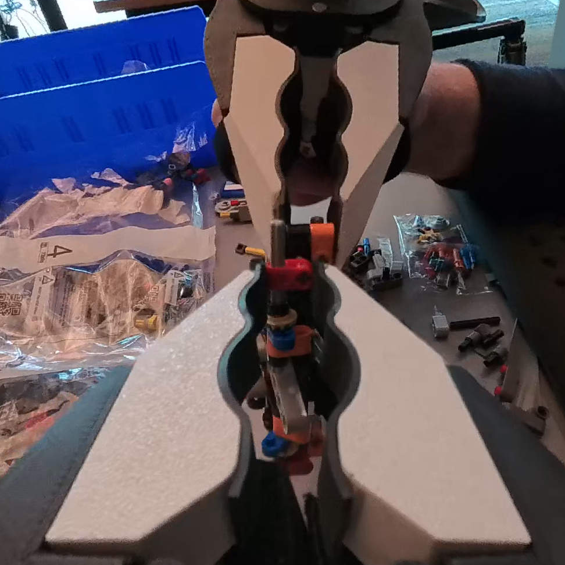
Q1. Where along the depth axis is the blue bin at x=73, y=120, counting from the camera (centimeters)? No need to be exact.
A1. Roughly 45cm from the viewpoint.

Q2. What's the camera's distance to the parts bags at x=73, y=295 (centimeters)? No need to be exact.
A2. Around 34cm.

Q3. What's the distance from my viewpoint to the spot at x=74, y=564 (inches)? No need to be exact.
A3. 2in from the camera.

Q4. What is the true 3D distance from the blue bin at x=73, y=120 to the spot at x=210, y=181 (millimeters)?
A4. roughly 133mm

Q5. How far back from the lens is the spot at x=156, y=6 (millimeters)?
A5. Looks like 1547mm.

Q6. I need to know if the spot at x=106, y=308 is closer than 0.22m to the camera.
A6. nope

